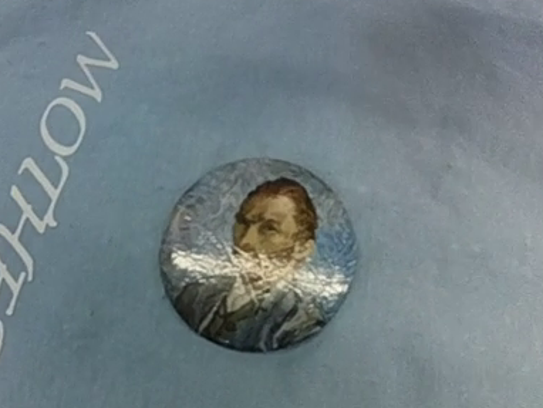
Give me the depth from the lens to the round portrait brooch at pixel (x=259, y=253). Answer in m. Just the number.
0.106
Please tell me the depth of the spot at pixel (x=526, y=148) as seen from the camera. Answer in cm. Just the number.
11.9
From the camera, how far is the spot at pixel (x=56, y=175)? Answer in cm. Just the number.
11.1
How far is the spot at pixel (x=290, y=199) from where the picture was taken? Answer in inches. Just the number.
4.3
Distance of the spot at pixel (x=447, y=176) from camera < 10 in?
Yes.
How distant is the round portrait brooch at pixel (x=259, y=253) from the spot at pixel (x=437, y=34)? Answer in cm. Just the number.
8.2
